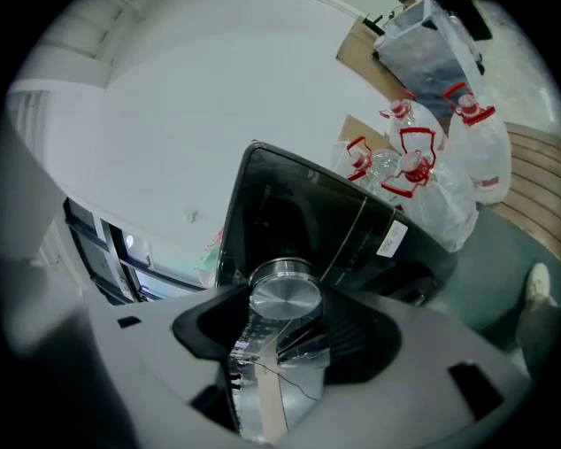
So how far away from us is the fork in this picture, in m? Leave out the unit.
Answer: fork not visible
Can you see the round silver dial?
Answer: yes
